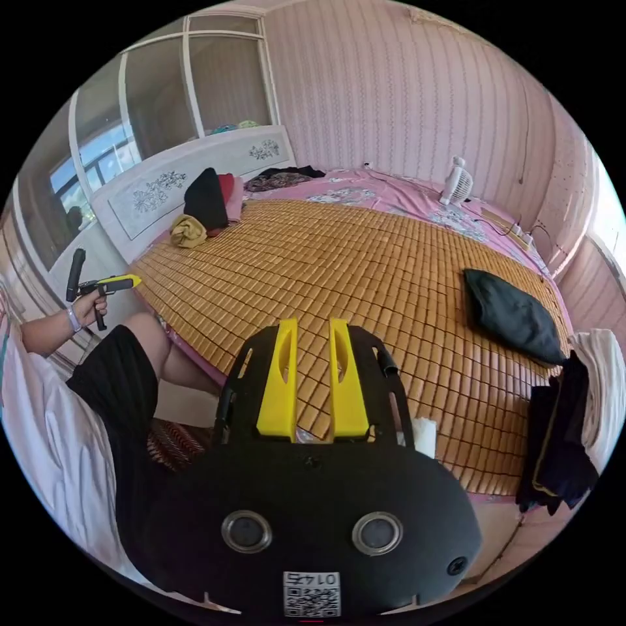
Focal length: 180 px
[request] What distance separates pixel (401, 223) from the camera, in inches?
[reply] about 21.4 inches
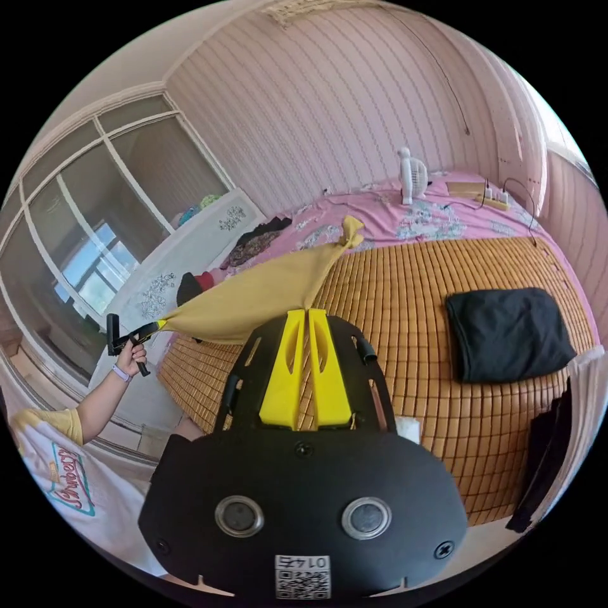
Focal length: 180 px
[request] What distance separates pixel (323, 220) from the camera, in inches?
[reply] about 39.8 inches
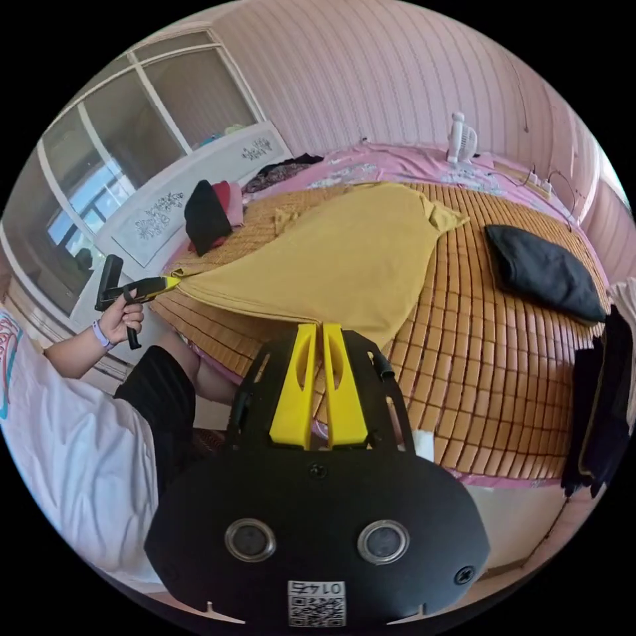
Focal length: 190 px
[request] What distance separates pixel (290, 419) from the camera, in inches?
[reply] about 2.5 inches
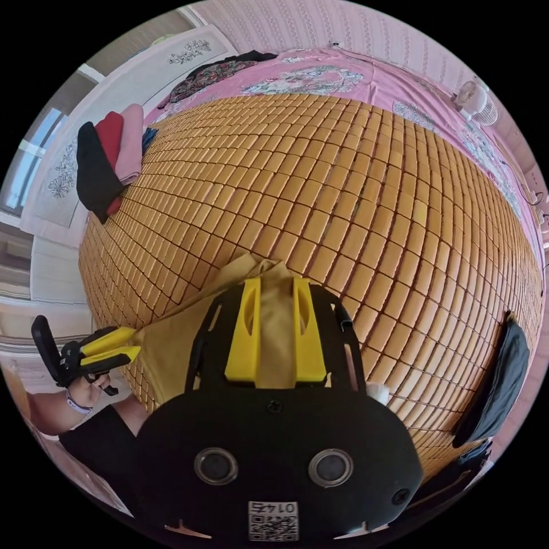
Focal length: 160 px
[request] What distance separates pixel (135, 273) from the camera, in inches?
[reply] about 8.6 inches
